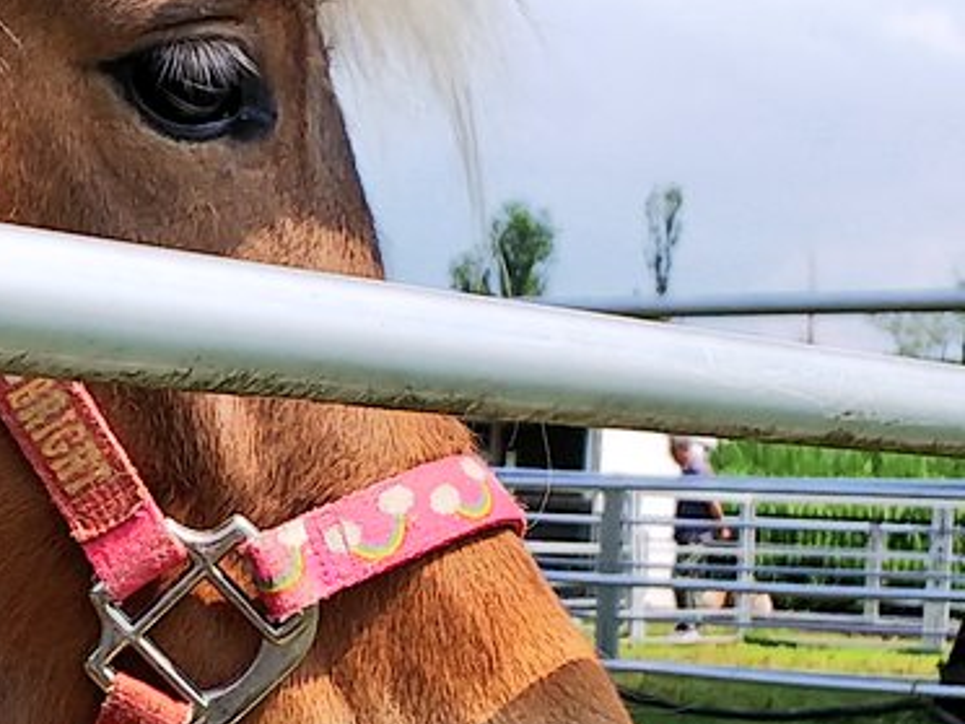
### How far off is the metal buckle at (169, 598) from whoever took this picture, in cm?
70.2 cm.

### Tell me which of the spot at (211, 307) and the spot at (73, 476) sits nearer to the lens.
The spot at (211, 307).

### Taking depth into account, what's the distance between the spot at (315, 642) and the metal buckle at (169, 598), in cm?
4.2 cm.

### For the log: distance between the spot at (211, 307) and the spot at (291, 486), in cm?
26.3 cm.

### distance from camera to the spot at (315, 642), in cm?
71.2 cm.

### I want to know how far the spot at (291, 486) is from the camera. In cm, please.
71.0 cm.

